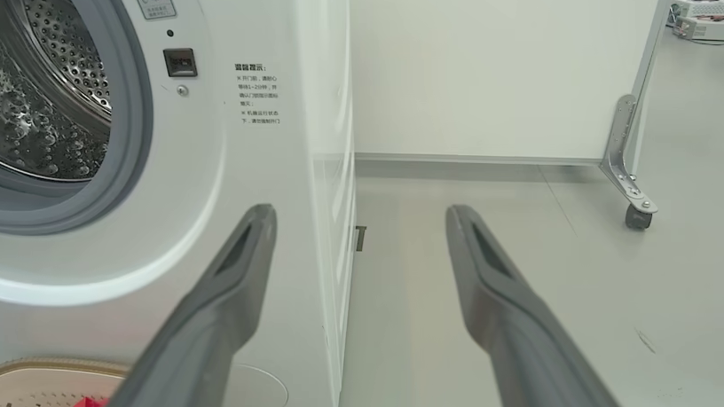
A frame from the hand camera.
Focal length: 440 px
Estimate depth: the point at (173, 237).
A: 0.204 metres B: 0.398 metres
B
Estimate depth: the point at (121, 360).
A: 0.480 metres B: 0.247 metres
A
Estimate depth: the point at (200, 219).
A: 0.377 metres B: 0.172 metres C: 0.827 metres
A
Estimate depth: the point at (61, 52).
A: 2.841 metres B: 5.946 metres C: 1.358 metres D: 0.649 metres
D
Estimate depth: the point at (584, 210).
A: 3.740 metres B: 1.899 metres C: 0.489 metres D: 0.964 metres
D
